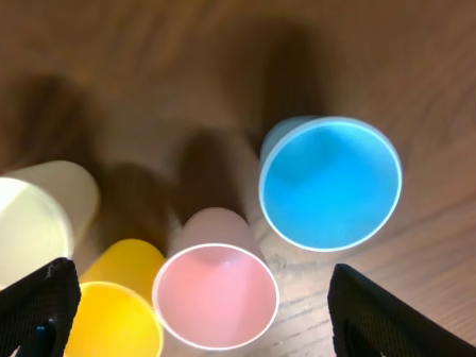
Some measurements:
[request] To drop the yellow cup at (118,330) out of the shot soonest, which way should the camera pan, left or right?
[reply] right
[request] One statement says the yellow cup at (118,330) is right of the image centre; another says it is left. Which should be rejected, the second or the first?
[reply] the first
